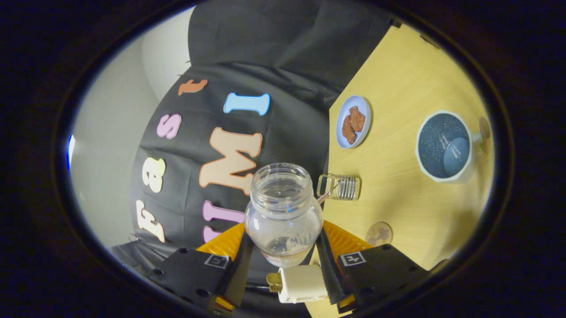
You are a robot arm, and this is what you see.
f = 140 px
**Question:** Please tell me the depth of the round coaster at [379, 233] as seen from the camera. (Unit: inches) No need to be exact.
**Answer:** The depth is 9 inches.

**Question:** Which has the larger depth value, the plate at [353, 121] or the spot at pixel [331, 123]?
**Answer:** The farther one is the spot at pixel [331, 123].

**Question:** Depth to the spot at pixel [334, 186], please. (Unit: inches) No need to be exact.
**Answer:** It's about 14 inches away.

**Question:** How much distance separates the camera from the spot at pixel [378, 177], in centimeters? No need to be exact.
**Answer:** 29 centimeters or so.

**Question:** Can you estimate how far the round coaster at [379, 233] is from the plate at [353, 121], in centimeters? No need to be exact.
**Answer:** Just about 37 centimeters.

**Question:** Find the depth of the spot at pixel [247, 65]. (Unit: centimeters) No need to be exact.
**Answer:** Its depth is about 77 centimeters.

